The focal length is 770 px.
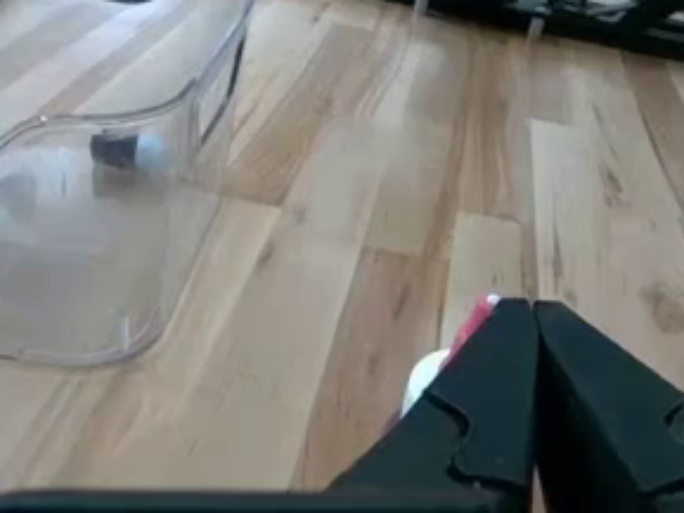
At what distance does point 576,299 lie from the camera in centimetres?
36.4

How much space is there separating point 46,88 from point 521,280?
30.3 cm

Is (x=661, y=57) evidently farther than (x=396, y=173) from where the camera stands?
Yes

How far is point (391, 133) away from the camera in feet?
1.592

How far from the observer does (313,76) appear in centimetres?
54.4

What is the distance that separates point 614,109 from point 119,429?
43.7cm

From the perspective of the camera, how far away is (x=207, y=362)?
1.012 feet

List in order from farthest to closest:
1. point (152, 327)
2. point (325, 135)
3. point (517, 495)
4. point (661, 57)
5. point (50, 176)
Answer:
point (661, 57) → point (325, 135) → point (152, 327) → point (50, 176) → point (517, 495)

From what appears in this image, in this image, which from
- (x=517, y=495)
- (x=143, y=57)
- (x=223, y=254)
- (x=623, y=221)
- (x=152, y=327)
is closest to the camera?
(x=517, y=495)

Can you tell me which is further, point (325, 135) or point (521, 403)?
point (325, 135)

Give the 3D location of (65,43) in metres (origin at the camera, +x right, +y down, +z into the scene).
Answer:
(-0.180, -0.142, 0.535)

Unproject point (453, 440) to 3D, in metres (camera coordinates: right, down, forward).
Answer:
(0.010, 0.016, 0.065)

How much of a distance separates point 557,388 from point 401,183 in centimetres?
36.0

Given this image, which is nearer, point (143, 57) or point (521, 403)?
point (521, 403)

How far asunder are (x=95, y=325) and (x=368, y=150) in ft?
0.667

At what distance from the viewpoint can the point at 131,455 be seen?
10.69 inches

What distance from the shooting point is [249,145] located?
1.482 feet

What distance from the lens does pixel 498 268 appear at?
37.8 cm

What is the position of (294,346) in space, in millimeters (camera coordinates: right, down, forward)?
(-18, 36, 321)

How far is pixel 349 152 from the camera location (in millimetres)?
458

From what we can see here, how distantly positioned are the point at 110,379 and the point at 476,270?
171mm

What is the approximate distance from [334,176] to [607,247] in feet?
0.513

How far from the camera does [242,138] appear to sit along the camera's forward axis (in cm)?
45.6
